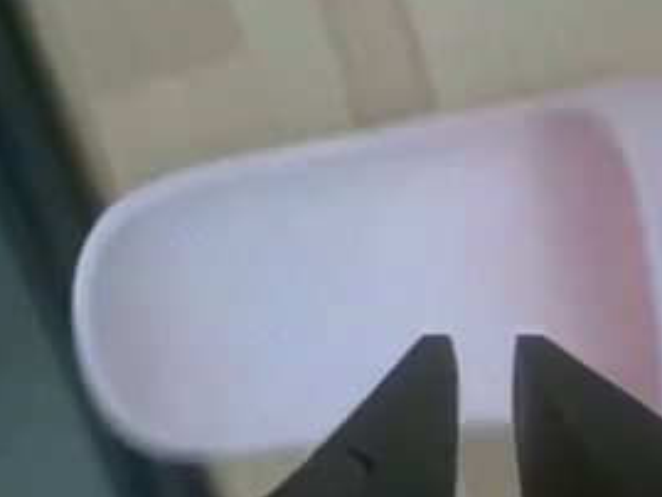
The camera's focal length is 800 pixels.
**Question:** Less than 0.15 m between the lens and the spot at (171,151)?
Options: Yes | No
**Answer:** No

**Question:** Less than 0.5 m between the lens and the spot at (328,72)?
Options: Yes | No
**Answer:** Yes

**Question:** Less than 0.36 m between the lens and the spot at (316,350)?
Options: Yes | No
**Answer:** Yes

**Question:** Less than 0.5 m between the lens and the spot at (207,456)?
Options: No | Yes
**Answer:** Yes

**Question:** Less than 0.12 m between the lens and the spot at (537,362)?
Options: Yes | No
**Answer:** Yes

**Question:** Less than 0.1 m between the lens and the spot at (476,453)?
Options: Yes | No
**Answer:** No

